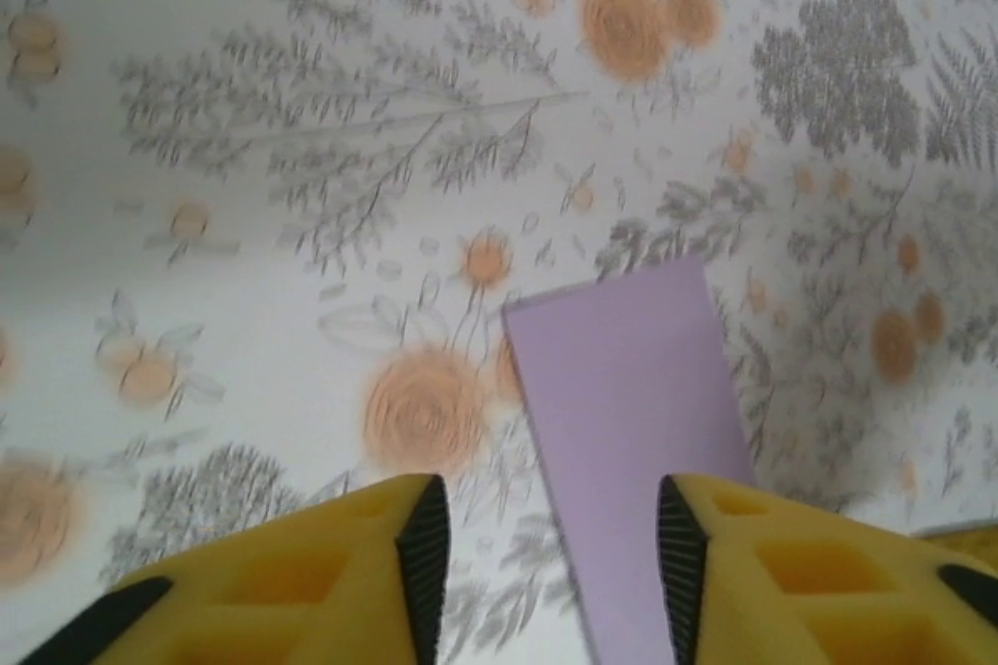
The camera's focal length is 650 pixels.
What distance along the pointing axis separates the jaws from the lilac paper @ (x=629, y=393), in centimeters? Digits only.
13.2
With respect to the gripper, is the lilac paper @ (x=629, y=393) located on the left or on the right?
right
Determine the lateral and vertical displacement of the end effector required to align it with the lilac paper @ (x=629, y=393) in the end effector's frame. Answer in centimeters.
right by 3.1, then down by 8.0
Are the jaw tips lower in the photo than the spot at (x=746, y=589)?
no
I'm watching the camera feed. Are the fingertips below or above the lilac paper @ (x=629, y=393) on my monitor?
below
